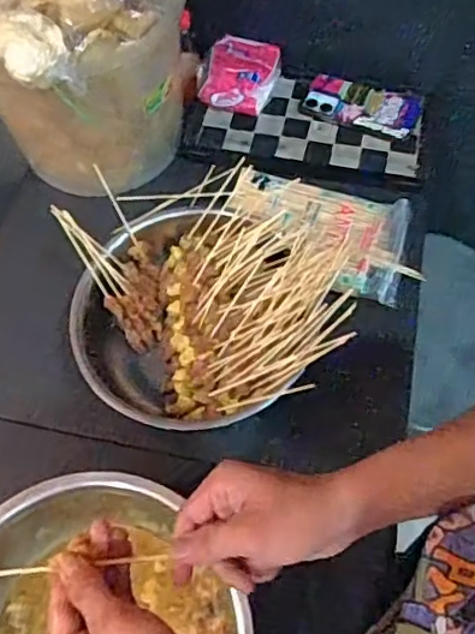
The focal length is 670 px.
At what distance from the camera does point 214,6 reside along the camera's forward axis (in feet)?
2.988

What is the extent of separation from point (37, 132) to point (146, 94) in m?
0.144

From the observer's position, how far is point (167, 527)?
0.738 m

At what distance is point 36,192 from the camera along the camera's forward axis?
44.93 inches

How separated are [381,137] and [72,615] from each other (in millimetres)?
736

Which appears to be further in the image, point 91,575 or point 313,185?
point 313,185

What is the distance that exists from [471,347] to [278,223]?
1.661ft

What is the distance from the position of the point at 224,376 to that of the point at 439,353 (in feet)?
1.655

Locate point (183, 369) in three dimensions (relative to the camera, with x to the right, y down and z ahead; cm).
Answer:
(-6.4, 6.0, 80.8)

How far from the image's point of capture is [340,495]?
1.471 feet

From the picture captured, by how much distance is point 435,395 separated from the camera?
3.623ft

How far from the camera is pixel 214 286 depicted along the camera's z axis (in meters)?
0.823

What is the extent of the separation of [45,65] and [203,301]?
326mm

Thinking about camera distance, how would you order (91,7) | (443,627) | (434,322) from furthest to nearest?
(434,322) > (91,7) > (443,627)

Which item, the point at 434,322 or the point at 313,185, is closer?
the point at 313,185

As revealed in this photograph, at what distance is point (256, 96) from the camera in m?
0.960

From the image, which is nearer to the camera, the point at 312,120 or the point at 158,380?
the point at 158,380

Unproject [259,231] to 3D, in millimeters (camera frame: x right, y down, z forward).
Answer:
(26, -105, 806)

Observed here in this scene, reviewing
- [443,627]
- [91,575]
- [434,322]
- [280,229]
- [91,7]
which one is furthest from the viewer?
[434,322]

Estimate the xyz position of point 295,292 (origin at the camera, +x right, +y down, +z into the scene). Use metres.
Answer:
(0.064, -0.029, 0.744)

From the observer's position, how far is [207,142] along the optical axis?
968 mm

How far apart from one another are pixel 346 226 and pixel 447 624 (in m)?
0.592

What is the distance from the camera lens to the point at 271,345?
744 millimetres
